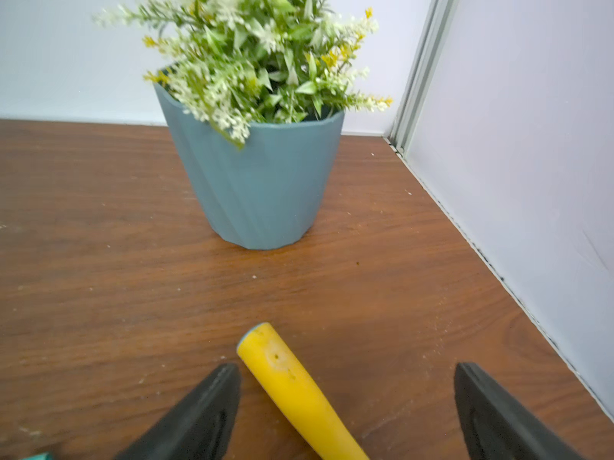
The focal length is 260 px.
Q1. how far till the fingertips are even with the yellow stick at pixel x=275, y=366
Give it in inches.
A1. 1.7 in

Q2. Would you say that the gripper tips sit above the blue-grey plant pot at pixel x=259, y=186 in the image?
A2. no

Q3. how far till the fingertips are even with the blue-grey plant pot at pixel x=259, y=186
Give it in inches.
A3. 4.6 in

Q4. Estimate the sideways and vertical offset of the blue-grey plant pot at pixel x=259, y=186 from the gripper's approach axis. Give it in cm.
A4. 5.6 cm to the left, 3.2 cm up

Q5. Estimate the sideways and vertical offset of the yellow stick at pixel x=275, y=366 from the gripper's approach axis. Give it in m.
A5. 0.037 m to the left, 0.050 m down

